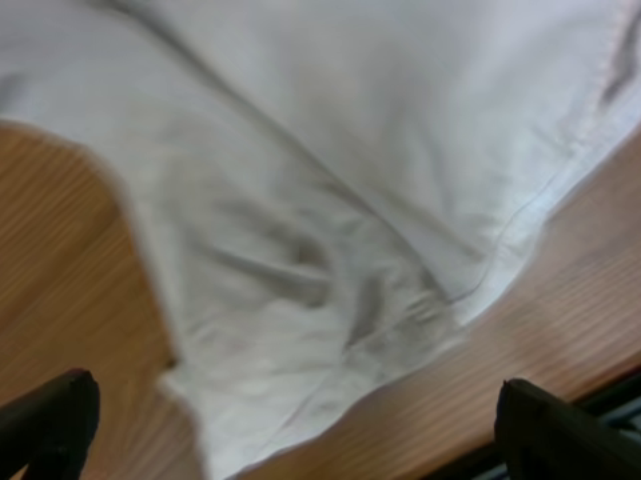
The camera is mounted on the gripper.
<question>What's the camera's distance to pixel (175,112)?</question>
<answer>I'd estimate 21.7 cm.</answer>
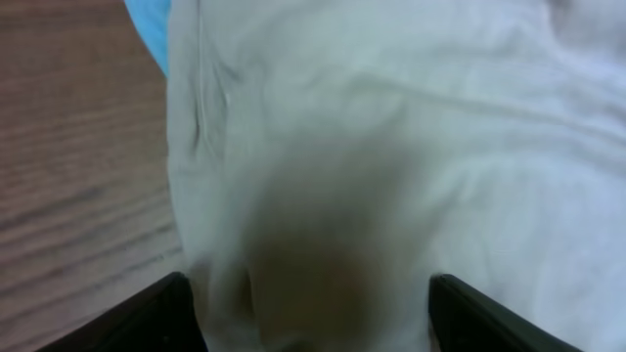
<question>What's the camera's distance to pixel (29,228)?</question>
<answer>I'd estimate 13.1 cm.</answer>
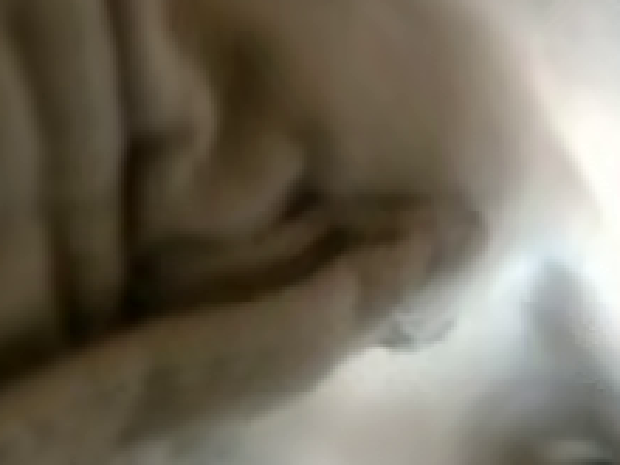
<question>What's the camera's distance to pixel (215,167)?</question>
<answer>I'd estimate 9.0 cm.</answer>
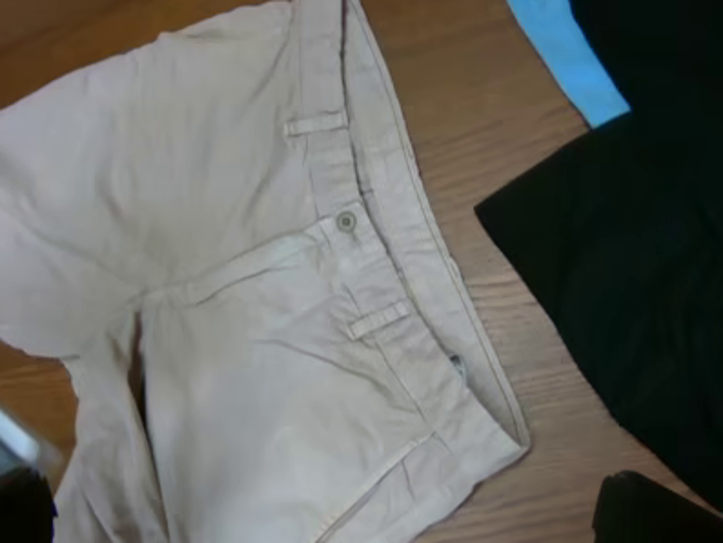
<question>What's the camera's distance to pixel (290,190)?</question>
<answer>I'd estimate 51.8 cm.</answer>
